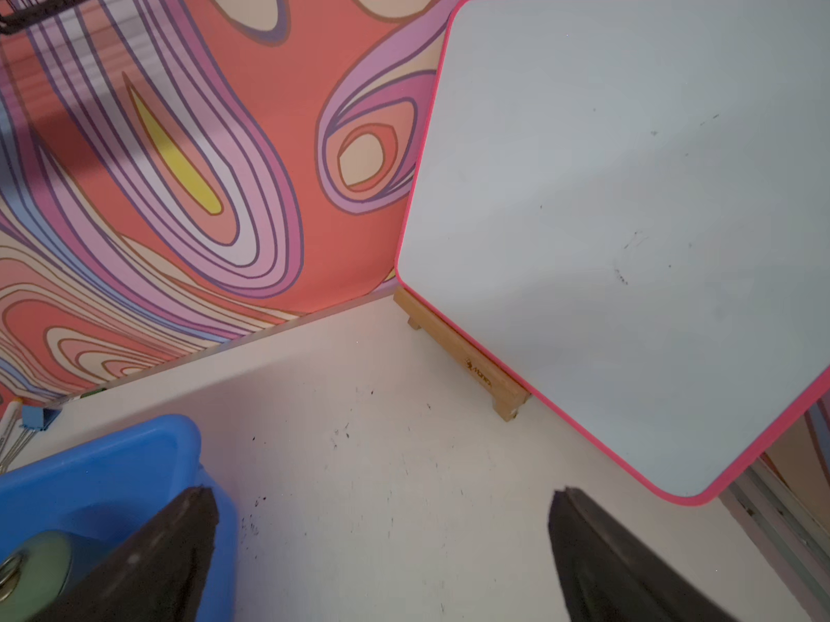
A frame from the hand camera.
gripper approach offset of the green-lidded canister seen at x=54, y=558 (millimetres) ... 109
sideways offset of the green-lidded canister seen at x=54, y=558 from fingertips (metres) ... left 0.280
